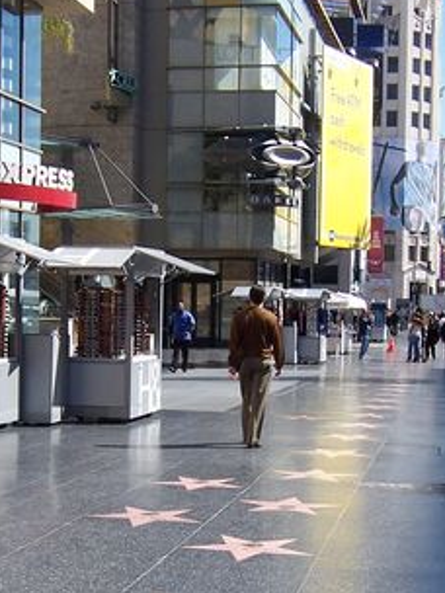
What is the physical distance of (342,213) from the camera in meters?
65.8

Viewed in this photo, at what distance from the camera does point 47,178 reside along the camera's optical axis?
30220 millimetres

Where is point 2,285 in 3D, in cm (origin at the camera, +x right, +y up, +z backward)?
(-297, 14, -1578)

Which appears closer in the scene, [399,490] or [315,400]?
[399,490]

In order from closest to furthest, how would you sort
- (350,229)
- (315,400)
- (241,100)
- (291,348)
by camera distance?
(315,400) → (291,348) → (241,100) → (350,229)

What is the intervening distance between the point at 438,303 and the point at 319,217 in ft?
70.7

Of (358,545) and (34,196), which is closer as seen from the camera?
(358,545)

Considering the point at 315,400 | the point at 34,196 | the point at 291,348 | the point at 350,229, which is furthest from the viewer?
the point at 350,229

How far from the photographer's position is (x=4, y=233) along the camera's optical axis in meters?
28.8

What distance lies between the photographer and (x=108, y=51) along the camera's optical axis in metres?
44.2

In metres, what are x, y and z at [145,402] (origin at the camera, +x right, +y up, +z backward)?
(-1.19, -1.64, -17.90)

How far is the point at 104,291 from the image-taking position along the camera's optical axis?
1713 cm

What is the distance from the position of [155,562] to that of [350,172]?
59819 millimetres

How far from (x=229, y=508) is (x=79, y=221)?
118 feet

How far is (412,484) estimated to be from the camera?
467 inches

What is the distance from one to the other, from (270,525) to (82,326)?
27.3ft

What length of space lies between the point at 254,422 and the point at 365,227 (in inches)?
2270

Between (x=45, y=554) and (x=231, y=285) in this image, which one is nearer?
(x=45, y=554)

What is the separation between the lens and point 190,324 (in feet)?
104

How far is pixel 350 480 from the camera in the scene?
12.0 m

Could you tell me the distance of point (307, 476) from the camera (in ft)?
40.0

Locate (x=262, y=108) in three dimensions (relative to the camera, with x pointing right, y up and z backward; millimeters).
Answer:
(1522, 7161, -45150)

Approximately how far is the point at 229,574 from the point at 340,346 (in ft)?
136
